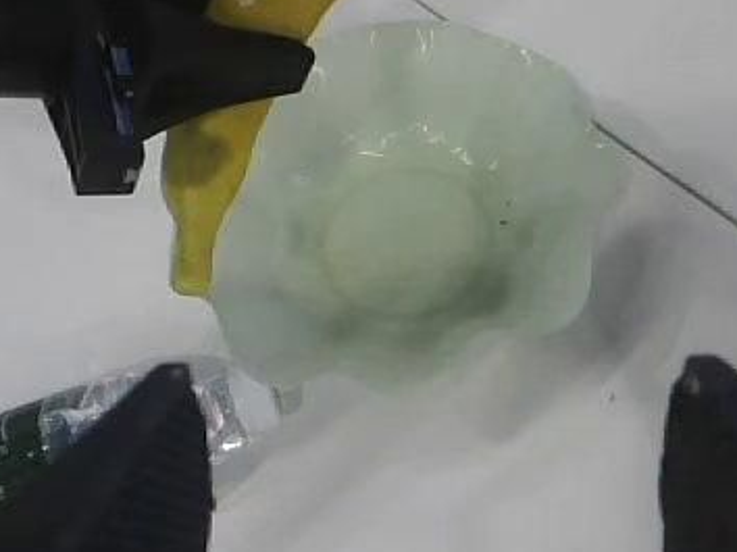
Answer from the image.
the spot at pixel <146, 540> depth (from camera) (m): 0.101
the spot at pixel <198, 240> z distance from camera (m): 0.404
Distance (the spot at pixel <663, 271>, the spot at pixel <492, 403>) (m): 0.112
